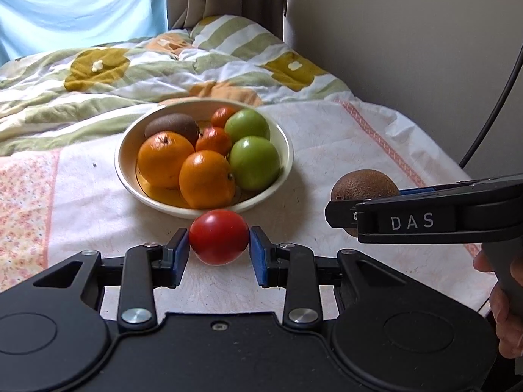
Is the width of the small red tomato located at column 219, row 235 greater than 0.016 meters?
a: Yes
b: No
a
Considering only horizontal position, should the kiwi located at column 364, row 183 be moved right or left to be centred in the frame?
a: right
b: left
b
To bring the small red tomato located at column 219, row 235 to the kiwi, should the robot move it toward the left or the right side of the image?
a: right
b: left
a
